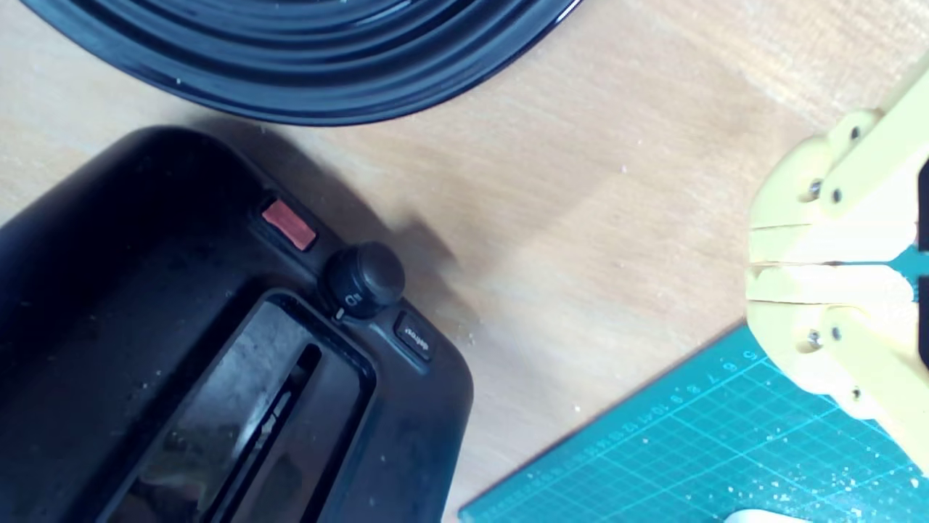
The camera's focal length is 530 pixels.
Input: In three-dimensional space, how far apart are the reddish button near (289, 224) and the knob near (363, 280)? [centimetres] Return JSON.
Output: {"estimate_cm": 5}
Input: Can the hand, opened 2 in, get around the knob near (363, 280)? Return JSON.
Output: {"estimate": true}
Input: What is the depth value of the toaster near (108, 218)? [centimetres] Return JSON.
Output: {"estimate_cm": 22}
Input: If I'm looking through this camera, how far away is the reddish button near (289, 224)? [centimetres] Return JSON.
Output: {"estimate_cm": 27}
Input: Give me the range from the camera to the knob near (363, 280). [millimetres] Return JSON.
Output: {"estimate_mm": 265}
